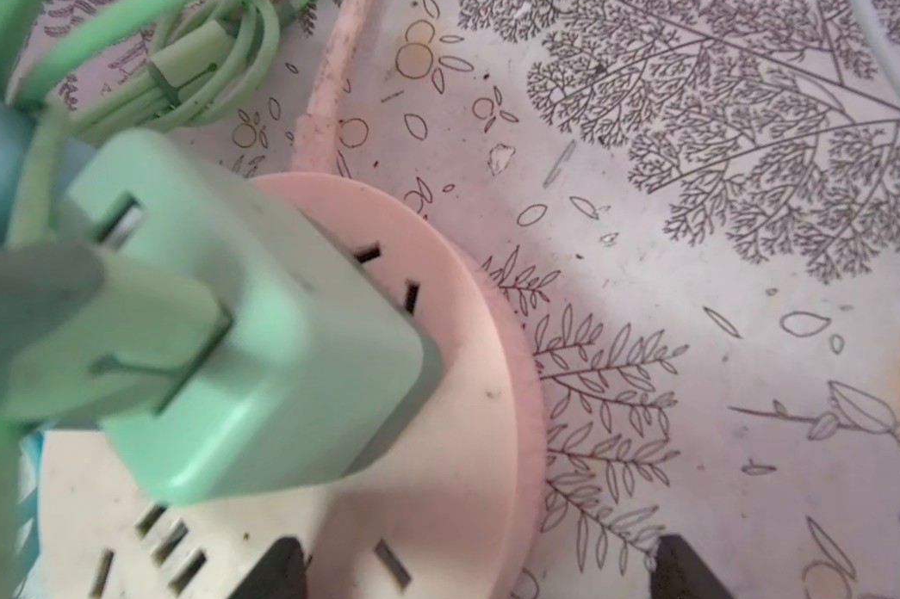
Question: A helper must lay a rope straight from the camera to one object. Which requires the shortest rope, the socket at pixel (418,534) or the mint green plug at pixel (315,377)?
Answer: the mint green plug

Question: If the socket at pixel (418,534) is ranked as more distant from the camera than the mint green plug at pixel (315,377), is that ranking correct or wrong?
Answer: correct

